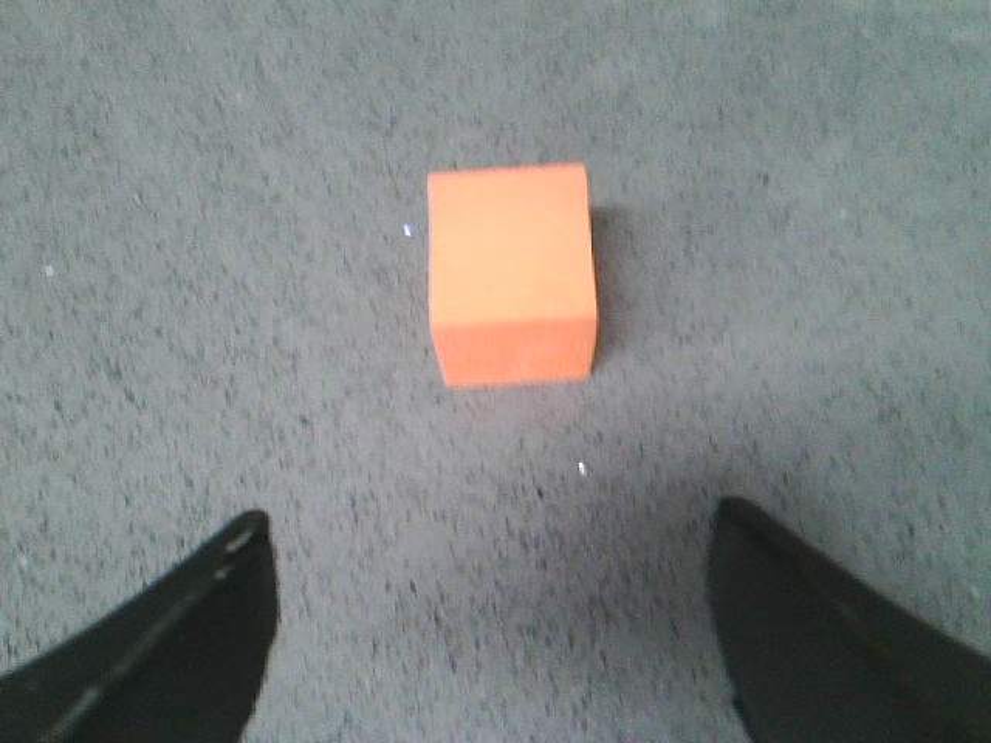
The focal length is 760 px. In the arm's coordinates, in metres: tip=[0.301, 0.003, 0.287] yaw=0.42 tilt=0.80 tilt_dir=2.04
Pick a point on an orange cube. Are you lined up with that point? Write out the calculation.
Orange cube: pixel (514, 310)
Going straight down, the gripper lands at: (537, 651)
Error right in the image ≈ -0.002 m
Error up in the image ≈ 0.106 m
Image right, in the arm's axes = (cos(yaw), sin(yaw)) = (cos(0.42), sin(0.42)) = (0.913, 0.408)
Image up, in the arm's axes = (-sin(yaw), cos(yaw)) = (-0.408, 0.913)
Move = error right × image right + error up × image up = -0.002 × (0.913, 0.408) + 0.106 × (-0.408, 0.913) = (-0.045, 0.096) m
New position = tip + move = (0.301, 0.003) + (-0.045, 0.096) = (0.256, 0.099) m
Distance to move = √((-0.045)² + 0.096²) = 0.106 m
Lined up (within 0.02 m)? 0.106 ≥ 0.02, so no
